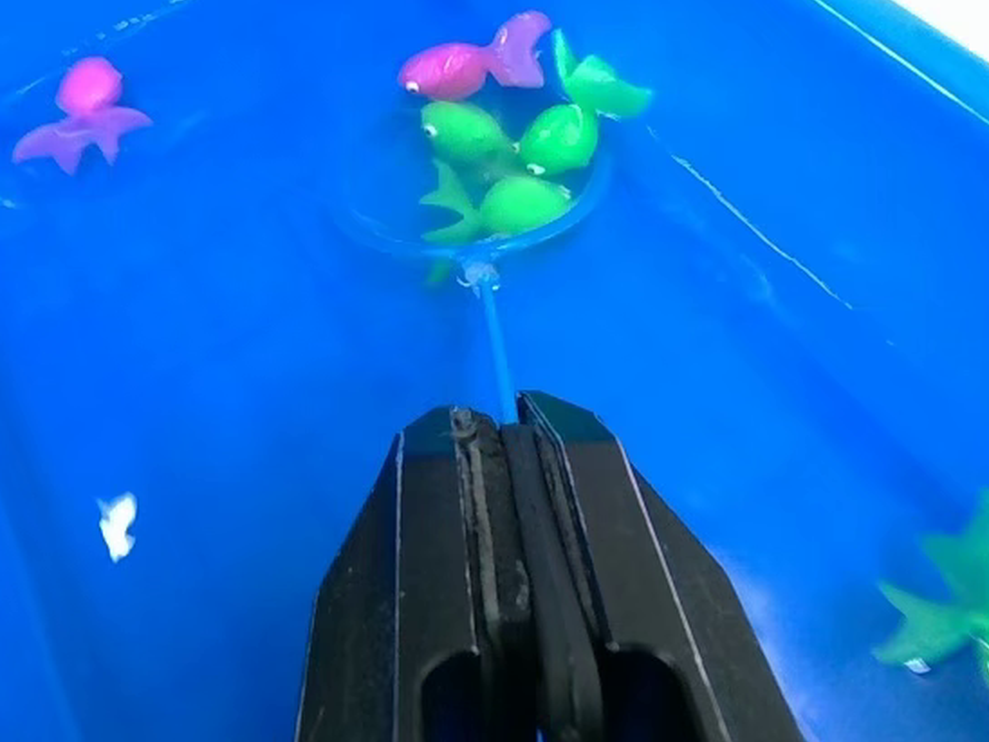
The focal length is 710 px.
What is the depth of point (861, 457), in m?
0.14
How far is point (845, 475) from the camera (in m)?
0.14
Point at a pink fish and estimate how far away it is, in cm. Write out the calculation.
Location: (466, 62)
Edges: (401, 70), (533, 49)
Size in the image = sqrt((533 - 401)^2 + (70 - 49)^2) = 134 px
True size ≈ 3.4 cm
Depth = focal length * true size / size in the image = 710 * 3.4 / 134 = 18.0 cm
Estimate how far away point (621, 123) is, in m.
0.17
